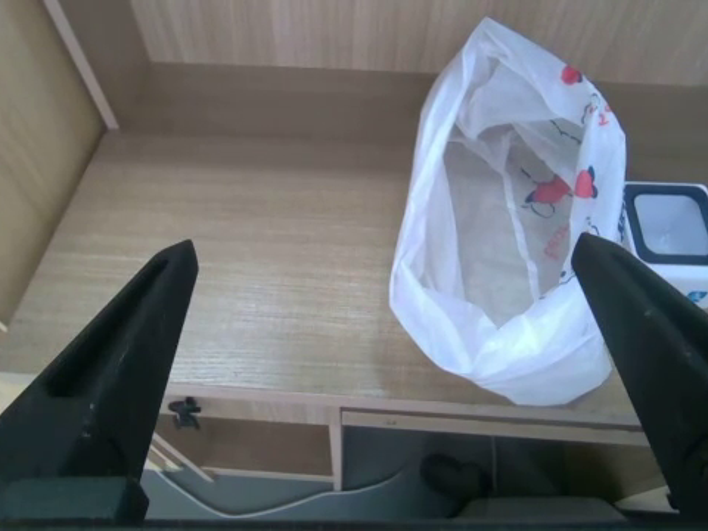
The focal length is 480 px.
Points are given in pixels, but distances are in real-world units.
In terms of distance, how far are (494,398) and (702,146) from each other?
0.437 meters

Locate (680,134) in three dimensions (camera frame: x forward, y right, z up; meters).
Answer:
(0.616, 0.395, 0.158)

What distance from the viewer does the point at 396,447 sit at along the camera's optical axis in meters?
1.041

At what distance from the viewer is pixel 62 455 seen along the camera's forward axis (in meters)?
0.068

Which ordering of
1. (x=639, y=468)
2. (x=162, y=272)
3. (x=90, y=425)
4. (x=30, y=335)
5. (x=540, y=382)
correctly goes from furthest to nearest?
1. (x=639, y=468)
2. (x=30, y=335)
3. (x=540, y=382)
4. (x=162, y=272)
5. (x=90, y=425)

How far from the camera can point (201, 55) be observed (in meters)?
0.645

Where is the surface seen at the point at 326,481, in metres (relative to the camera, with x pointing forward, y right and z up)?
(0.992, -0.060, -0.440)

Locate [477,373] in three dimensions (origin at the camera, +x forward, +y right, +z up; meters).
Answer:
(0.345, 0.084, -0.076)

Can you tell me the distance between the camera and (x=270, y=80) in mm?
641

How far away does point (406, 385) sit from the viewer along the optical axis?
0.417 metres

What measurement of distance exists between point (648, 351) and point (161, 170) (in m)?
0.536

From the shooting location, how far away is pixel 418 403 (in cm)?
41.1

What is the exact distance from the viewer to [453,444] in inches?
41.51

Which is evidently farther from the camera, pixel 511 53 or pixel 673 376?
pixel 511 53

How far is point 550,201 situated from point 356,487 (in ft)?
2.385

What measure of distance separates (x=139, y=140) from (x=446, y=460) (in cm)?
84.5

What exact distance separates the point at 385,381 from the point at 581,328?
0.520 feet

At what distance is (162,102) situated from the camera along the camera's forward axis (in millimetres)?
610

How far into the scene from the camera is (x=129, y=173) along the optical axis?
539 mm

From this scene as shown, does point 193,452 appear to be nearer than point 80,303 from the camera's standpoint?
No

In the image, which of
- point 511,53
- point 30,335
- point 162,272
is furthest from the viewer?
point 511,53

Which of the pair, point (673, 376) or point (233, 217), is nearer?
point (673, 376)

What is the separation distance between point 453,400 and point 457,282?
4.05 inches
